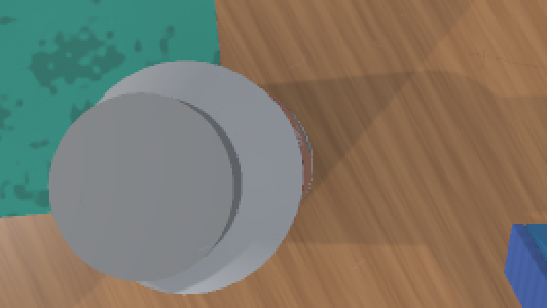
**Question:** Estimate, in the real 3D scene, the distance from the bottle located at (179, 177) to the point at (11, 245). In centimeters, please. Roughly is fine.
**Answer:** 17 cm

**Question:** How much farther away does the point at (299, 99) sit than the point at (130, 263)? In centimeters, please. Roughly is fine.
**Answer:** 14 cm

**Question:** Tell me the distance from the viewpoint to the bottle located at (179, 177). In centimeters, please. Roughly is fine.
**Answer:** 15 cm

**Question:** Find the depth of the point at (204, 142). In centimeters, please. Roughly is fine.
**Answer:** 15 cm

**Question:** At what distance from the camera does the point at (157, 99) appear? In centimeters, please. Roughly is fine.
**Answer:** 15 cm

**Question:** how far is it the point at (157, 99) to the point at (204, 142)
In centimeters, please. Roughly is fine.
**Answer:** 1 cm

**Question:** What's the distance to the point at (525, 208) from the camera position? In centimeters, please. Roughly is fine.
**Answer:** 28 cm

